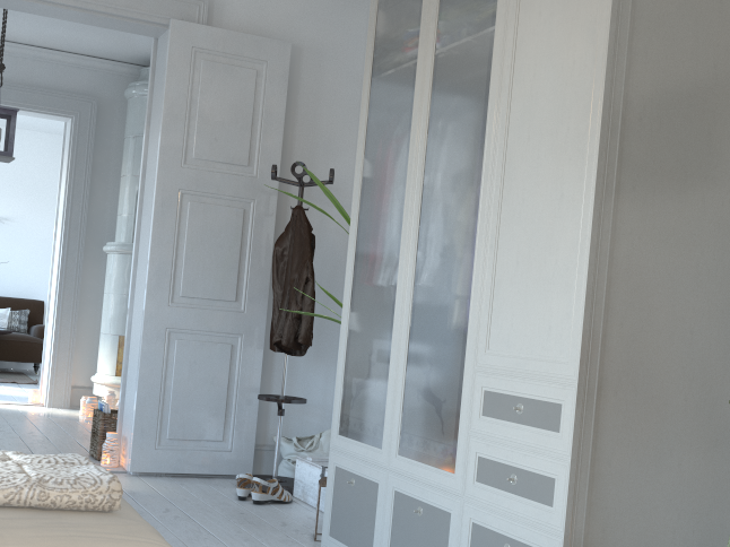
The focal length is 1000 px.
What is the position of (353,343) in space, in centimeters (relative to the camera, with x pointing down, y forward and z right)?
(44, 627, -8)

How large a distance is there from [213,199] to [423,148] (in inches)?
81.6

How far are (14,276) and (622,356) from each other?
33.0 feet

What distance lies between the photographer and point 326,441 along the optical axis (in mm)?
5304

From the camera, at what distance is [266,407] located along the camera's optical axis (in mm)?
5409

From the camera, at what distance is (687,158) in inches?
106

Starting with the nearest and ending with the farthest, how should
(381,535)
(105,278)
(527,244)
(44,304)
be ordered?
(527,244) → (381,535) → (105,278) → (44,304)

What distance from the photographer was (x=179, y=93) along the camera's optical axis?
513cm

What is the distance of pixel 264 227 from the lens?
5.33 metres

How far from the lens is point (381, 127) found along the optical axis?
258 inches

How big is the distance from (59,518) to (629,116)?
1785 millimetres

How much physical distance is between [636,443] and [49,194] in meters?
10.2

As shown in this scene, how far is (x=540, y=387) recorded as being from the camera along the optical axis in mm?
2669

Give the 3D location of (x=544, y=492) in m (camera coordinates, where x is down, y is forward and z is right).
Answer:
(0.57, 2.61, 0.46)

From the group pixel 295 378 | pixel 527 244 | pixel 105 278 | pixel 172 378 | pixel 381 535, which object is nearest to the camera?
pixel 527 244

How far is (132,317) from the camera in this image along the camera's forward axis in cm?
531

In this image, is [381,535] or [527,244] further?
[381,535]

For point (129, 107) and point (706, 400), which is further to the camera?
point (129, 107)

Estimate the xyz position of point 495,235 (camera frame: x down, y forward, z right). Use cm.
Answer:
(-11, 294, 37)

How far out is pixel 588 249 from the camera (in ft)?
8.39

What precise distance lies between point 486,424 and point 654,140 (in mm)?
894

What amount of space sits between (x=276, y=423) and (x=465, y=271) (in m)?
1.32

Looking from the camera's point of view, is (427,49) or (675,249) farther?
(427,49)
